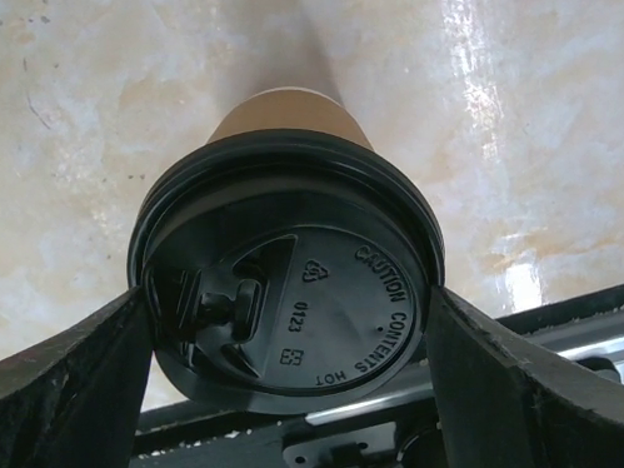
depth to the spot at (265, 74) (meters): 0.226
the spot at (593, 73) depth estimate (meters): 0.224
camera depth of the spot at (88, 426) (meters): 0.097
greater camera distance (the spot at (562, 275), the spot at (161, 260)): spot at (562, 275)
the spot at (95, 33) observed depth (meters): 0.217
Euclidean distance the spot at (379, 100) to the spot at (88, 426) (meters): 0.176
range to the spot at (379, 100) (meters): 0.231
